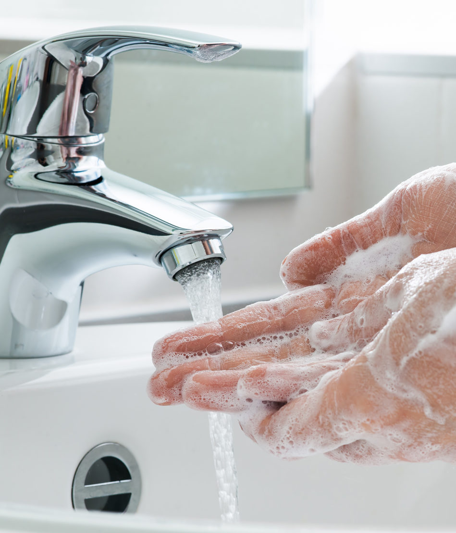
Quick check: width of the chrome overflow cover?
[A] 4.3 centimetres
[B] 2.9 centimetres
[B] 2.9 centimetres
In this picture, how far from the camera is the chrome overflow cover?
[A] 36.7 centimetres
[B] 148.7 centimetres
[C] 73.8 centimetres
[A] 36.7 centimetres
